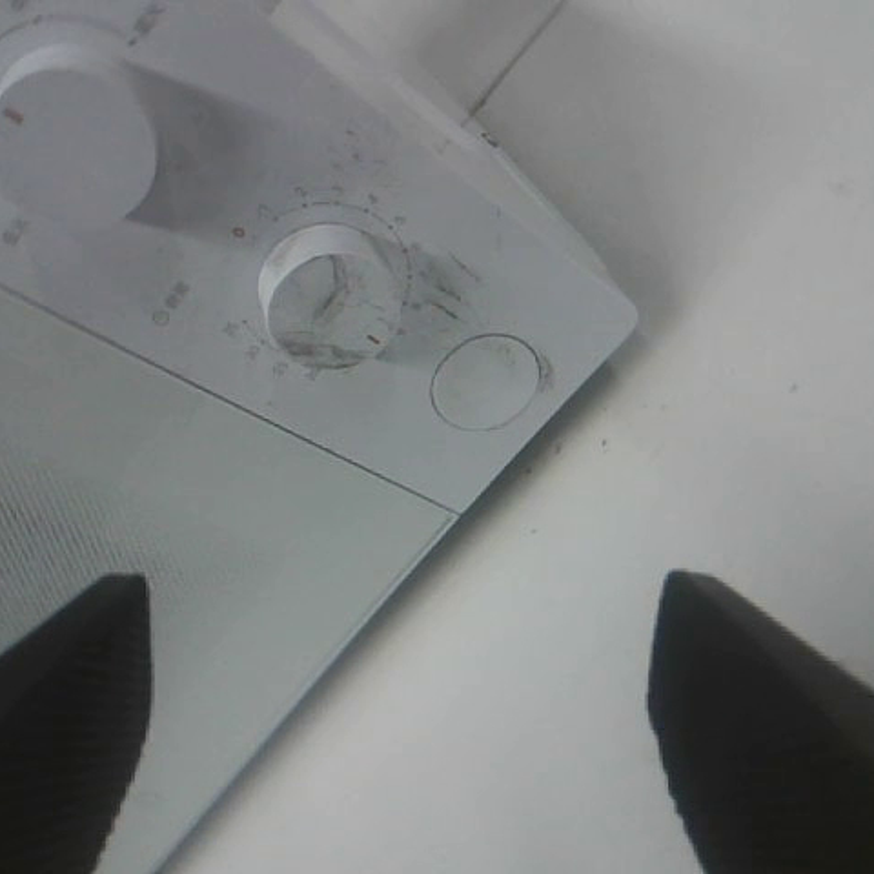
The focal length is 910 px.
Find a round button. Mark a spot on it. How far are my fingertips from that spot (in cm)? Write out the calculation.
Where the fingertips would meet: pixel (404, 638), depth: about 12.0 cm
Round button: pixel (485, 383), depth: about 28.2 cm
Ahead = object depth - fingertip depth = 28.2 - 12.0 = 16.2 cm
Right of the fingertips: about 2.6 cm
Down from the fingertips: about -3.7 cm
Distance = sqrt(ahead^2 + right^2 + down^2) = sqrt(16.2^2 + 2.6^2 + (-3.7)^2) = 16.8 cm
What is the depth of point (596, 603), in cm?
27.2
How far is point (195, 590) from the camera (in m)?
0.306
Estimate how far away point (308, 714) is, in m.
0.367
